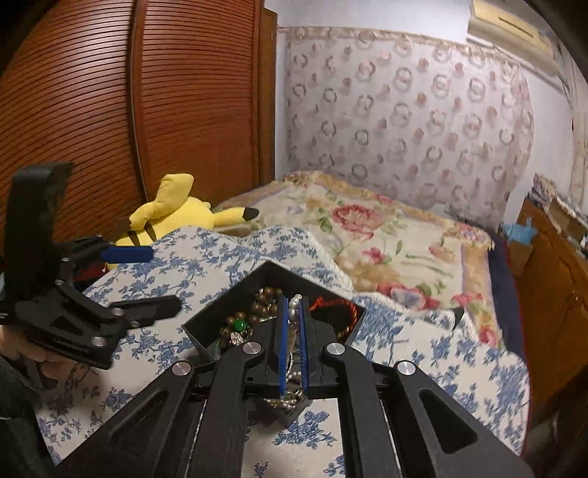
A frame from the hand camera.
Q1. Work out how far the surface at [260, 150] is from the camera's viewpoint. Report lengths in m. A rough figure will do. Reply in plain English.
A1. In this image, the depth of the surface at [260, 150] is roughly 1.30 metres.

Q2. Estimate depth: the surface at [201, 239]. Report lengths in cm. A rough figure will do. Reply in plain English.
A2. The estimated depth of the surface at [201, 239] from the camera is 40 centimetres.

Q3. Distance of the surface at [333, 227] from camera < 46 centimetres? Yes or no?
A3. no

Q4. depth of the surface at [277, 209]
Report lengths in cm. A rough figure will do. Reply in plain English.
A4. Looking through the camera, the surface at [277, 209] is about 103 centimetres away.

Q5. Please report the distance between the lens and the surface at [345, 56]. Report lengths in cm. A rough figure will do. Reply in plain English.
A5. Looking through the camera, the surface at [345, 56] is about 140 centimetres away.

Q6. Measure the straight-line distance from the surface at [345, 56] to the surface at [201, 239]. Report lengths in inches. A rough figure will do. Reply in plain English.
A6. Between the surface at [345, 56] and the surface at [201, 239], the distance is 80 inches.

